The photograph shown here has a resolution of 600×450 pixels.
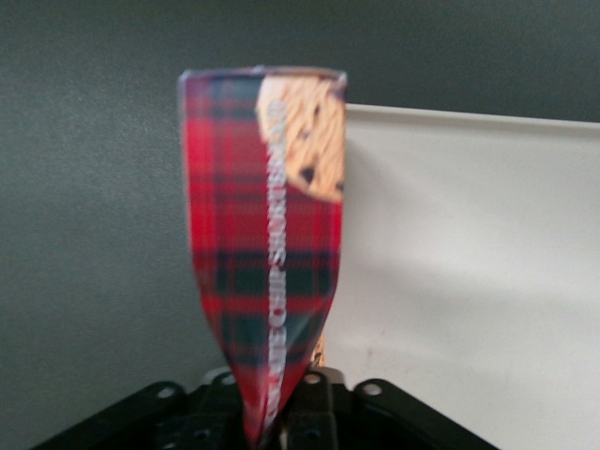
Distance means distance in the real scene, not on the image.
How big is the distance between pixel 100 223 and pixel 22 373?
90 millimetres

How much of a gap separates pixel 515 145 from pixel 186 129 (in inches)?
6.99

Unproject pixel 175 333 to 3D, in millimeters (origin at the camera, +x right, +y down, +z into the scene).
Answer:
(-69, 56, 196)

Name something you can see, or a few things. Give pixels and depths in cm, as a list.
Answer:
- red cookie box (267, 235): 9.8 cm

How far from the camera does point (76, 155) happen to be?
0.627 feet

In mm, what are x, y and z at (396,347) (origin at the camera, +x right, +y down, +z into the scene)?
(51, 64, 198)

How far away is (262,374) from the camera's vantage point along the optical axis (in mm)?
100

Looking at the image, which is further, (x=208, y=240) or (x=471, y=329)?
(x=471, y=329)

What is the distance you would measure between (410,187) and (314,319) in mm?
116

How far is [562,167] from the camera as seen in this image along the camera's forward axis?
19.7 cm

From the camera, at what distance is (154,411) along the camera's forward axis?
0.101 m

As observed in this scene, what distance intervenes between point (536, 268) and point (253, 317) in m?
0.173

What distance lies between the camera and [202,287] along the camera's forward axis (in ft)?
0.327

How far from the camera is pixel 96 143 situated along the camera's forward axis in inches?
7.56

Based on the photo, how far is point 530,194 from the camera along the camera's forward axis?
196 millimetres

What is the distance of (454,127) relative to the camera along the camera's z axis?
19.4cm

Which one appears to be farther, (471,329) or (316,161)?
(471,329)
